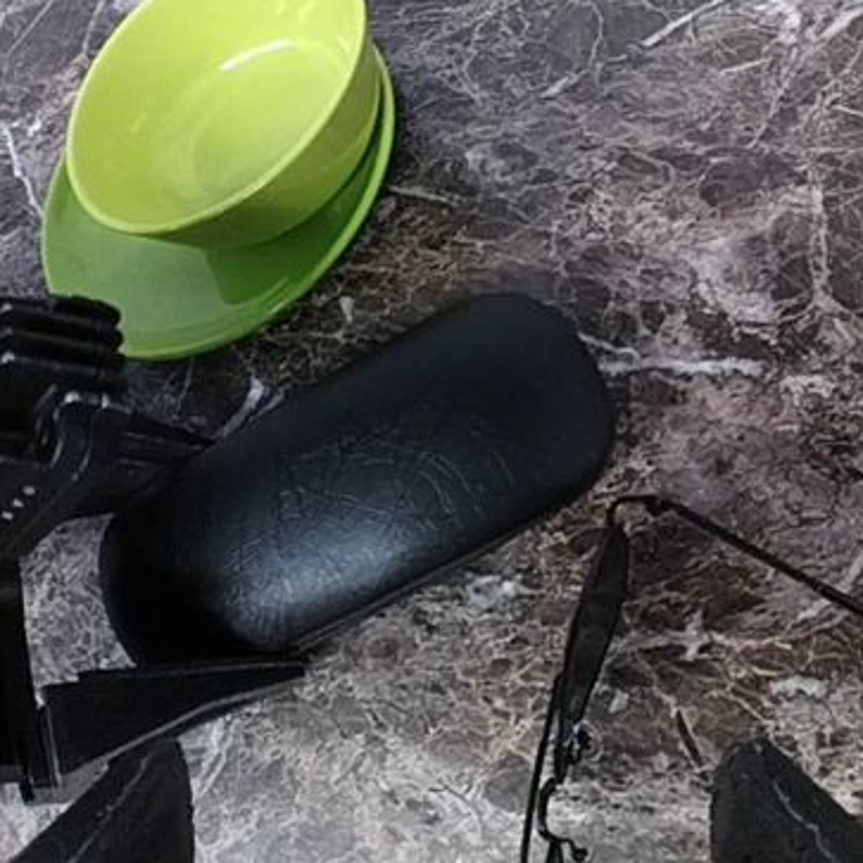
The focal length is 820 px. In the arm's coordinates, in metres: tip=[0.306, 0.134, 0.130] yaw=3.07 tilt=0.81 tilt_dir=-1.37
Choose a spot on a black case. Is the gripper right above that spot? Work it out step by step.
Black case: pixel (467, 429)
Going straight down, the gripper lands at: (575, 712)
Gap right in the picture ≈ -0.021 m
Gap up in the picture ≈ 0.072 m
Picture right, in the arm's axes = (cos(yaw), sin(yaw)) = (cos(3.07), sin(3.07)) = (-0.997, 0.072)
Picture up, in the arm's axes = (-sin(yaw), cos(yaw)) = (-0.072, -0.997)
Move = gap right * picture right + gap up * picture up = -0.021 * (-0.997, 0.072) + 0.072 * (-0.072, -0.997) = (0.016, -0.073) m
Goal = tip + move = (0.306, 0.134) + (0.016, -0.073) = (0.322, 0.061) m
Distance to move = sqrt(0.016^2 + (-0.073)^2) = 0.075 m
Lined up (within 0.02 m)? 0.075 >= 0.02, so no
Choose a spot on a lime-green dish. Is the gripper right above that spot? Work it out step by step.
Lime-green dish: pixel (224, 108)
Going straight down, the gripper lands at: (575, 712)
Gap right in the picture ≈ -0.116 m
Gap up in the picture ≈ 0.205 m
Picture right, in the arm's axes = (cos(yaw), sin(yaw)) = (cos(3.07), sin(3.07)) = (-0.997, 0.072)
Picture up, in the arm's axes = (-sin(yaw), cos(yaw)) = (-0.072, -0.997)
Move = gap right * picture right + gap up * picture up = -0.116 * (-0.997, 0.072) + 0.205 * (-0.072, -0.997) = (0.101, -0.213) m
Goal = tip + move = (0.306, 0.134) + (0.101, -0.213) = (0.407, -0.079) m
Distance to move = sqrt(0.101^2 + (-0.213)^2) = 0.236 m
Lined up (within 0.02 m)? 0.236 >= 0.02, so no
